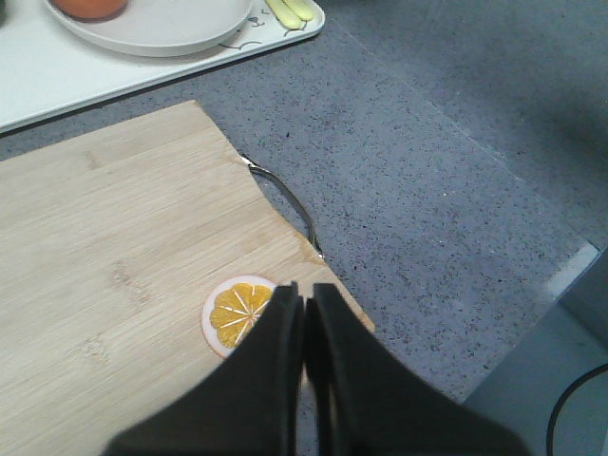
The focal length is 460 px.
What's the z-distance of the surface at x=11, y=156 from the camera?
The camera is 34.8 cm from the surface at x=11, y=156.
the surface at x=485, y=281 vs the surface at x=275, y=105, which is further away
The surface at x=275, y=105 is the more distant one.
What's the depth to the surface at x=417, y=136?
It's 44.0 cm away.
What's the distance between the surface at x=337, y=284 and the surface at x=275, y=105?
~19.1 cm
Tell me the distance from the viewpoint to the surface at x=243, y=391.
Roughly 7.1 cm from the viewpoint.
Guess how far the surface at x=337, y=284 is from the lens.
Approximately 31.7 cm.
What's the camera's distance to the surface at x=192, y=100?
The surface at x=192, y=100 sits about 39.2 cm away.
